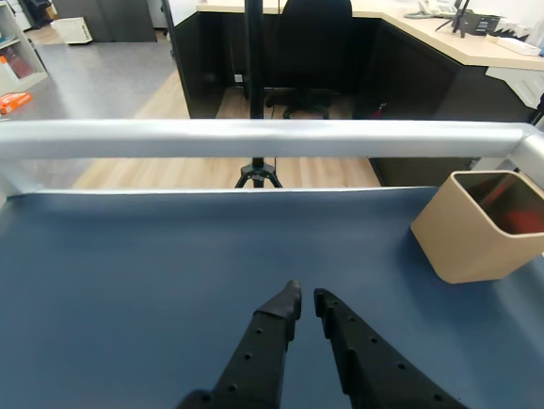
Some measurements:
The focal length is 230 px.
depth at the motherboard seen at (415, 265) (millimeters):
Not visible
viewer distance to the container seen at (466, 237) (millimeters):
201
